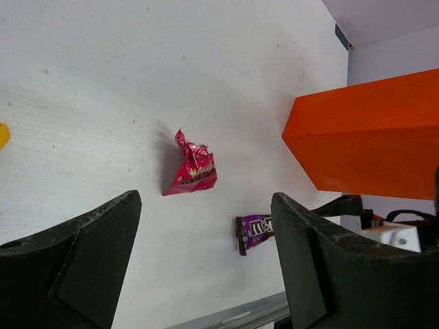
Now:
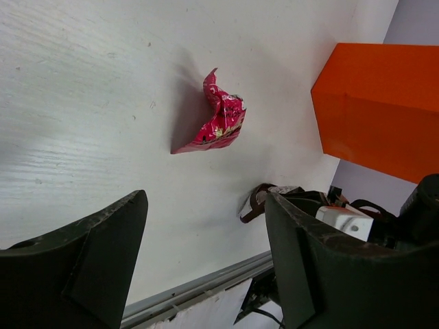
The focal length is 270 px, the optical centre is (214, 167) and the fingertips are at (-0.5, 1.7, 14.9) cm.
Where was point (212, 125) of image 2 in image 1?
[187, 167]
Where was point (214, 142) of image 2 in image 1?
[196, 183]
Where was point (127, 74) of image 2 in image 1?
[120, 142]
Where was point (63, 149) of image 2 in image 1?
[78, 197]
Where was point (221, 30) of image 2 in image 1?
[186, 104]
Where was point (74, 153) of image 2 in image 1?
[86, 200]
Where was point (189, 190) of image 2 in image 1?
[185, 226]
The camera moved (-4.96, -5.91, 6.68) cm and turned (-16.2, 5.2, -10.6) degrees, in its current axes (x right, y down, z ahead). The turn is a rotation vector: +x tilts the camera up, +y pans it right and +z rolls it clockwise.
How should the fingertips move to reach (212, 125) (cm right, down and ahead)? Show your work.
Same point in image 1: (187, 167)
Lens distortion: small
Corrected for the turn = (187, 167) rotated by (16.2, -5.2, 10.6) degrees = (168, 81)
Shift in x = 168 − 212 = -44 px
Pixels from centre = 168 − 214 = -46 px
Depth = (focal length × move right − pixels from centre × move ahead) ÷ shift = (270 × (-4.96) − (-46) × 6.68) ÷ (-44) = (-1339.2 − (-307.28)) ÷ (-44) = -1031.92 ÷ (-44) = 23.5 cm
Right of the camera = (x − centre x) × depth ÷ focal length = (212 − 214) × 23.5 ÷ 270 = -0.2 cm
Down from the camera = (y − centre y) × depth ÷ focal length = (125 − 167) × 23.5 ÷ 270 = -3.7 cm
Offset = (right, down, depth) − fingertips = (-0.2, -3.7, 23.5) − (-0.5, 1.7, 14.9) = (0.3, -5.4, 8.6) cm
If I closed now, would that point be between the fingertips? no
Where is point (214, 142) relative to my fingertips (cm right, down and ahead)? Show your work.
Same point in image 1: (196, 183)
Lens distortion: small
Corrected for the turn = (196, 183) rotated by (16.2, -5.2, 10.6) degrees = (175, 100)
Shift in y = 100 − 142 = -42 px
Pixels from centre = 100 − 167 = -67 px
Depth = (focal length × move down − pixels from centre × move ahead) ÷ shift = (270 × (-5.91) − (-67) × 6.68) ÷ (-42) = (-1595.7 − (-447.56)) ÷ (-42) = -1148.14 ÷ (-42) = 27.3 cm
Right of the camera = (x − centre x) × depth ÷ focal length = (214 − 214) × 27.3 ÷ 270 = 0.0 cm
Down from the camera = (y − centre y) × depth ÷ focal length = (142 − 167) × 27.3 ÷ 270 = -2.5 cm
Offset = (right, down, depth) − fingertips = (0.0, -2.5, 27.3) − (-0.5, 1.7, 14.9) = (0.5, -4.2, 12.4) cm
If I closed now, would that point be between the fingertips? no
